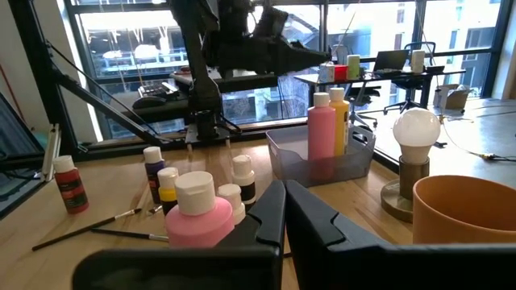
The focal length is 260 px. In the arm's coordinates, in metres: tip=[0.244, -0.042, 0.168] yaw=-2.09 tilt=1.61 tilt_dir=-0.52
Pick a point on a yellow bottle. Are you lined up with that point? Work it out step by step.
Yellow bottle: at (340, 119)
Where the gripper would land if lowered straight down: below the image
Gap right in the image ≈ 0.129 m
Gap up in the image ≈ 0.393 m
Image right, in the arm's axes = (cos(yaw), sin(yaw)) = (cos(-2.09), sin(-2.09)) = (-0.496, -0.868)
Image up, in the arm's axes = (-sin(yaw), cos(yaw)) = (0.868, -0.496)
Move = gap right * image right + gap up * image up = 0.129 * (-0.496, -0.868) + 0.393 * (0.868, -0.496) = (0.277, -0.307) m
Goal = tip + move = (0.244, -0.042) + (0.277, -0.307) = (0.521, -0.349) m
Distance to move = sqrt(0.277^2 + (-0.307)^2) = 0.413 m
Lined up (within 0.02 m)? 0.413 >= 0.02, so no
